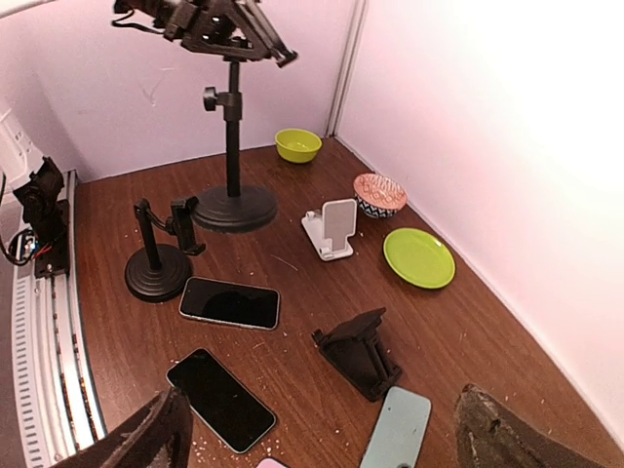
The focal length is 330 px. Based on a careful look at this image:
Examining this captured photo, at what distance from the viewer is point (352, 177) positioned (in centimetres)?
79.9

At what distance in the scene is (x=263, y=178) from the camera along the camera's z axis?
2.383 feet

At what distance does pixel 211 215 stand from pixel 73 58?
0.510 meters

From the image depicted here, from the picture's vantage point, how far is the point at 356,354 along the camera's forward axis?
455mm

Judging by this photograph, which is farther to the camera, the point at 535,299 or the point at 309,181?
the point at 309,181

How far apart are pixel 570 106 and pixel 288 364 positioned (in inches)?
24.07

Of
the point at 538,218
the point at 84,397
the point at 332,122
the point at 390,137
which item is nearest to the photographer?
the point at 84,397

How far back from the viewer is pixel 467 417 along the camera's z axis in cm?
8.1

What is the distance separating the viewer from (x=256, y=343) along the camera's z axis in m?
0.448

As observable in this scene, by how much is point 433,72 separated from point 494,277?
0.461 meters

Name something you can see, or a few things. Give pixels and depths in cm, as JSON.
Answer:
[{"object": "tall phone stand", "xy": [232, 136], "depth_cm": 35.7}, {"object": "teal handset", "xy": [396, 429], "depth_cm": 38.0}]

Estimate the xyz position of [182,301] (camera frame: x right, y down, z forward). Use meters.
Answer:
(-0.199, 0.104, 0.457)

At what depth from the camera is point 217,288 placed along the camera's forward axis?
491 mm

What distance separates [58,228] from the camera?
0.469 meters

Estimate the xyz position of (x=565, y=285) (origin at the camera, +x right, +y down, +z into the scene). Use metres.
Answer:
(0.463, 0.100, 0.491)

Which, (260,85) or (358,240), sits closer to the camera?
(358,240)

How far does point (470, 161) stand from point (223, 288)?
1.749 ft

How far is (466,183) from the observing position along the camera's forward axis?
645 millimetres
